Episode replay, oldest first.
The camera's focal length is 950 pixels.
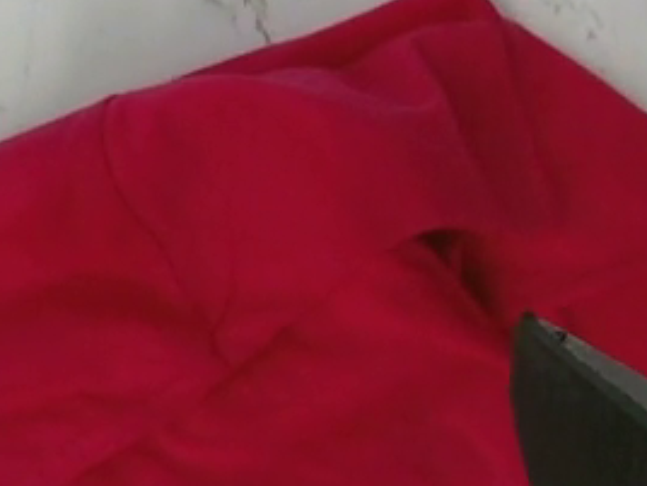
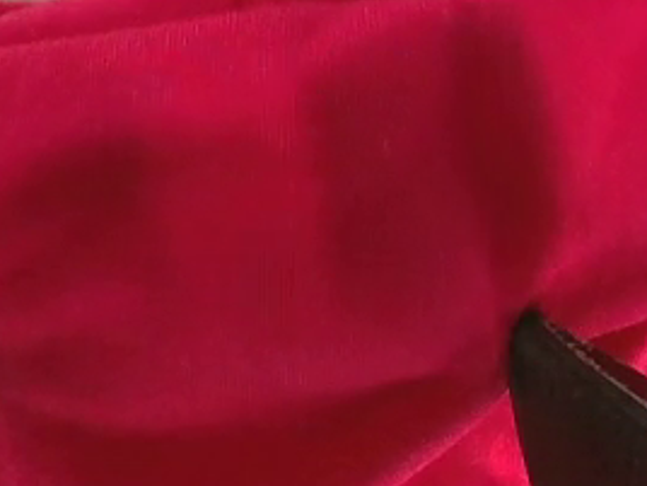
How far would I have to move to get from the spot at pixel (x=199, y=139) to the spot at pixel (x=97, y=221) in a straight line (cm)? approximately 1.8 cm
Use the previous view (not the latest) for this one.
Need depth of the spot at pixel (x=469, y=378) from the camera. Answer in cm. approximately 30.3 cm
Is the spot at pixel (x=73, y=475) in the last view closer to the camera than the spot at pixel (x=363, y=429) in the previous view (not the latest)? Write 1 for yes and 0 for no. 1
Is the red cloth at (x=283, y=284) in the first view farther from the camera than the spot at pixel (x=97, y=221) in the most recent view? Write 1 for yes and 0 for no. 1
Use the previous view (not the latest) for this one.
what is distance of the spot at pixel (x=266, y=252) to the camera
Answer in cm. approximately 29.9 cm
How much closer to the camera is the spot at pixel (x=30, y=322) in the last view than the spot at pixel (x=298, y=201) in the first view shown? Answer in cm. 15.4 cm
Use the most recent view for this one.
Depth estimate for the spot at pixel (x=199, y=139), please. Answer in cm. approximately 13.1 cm
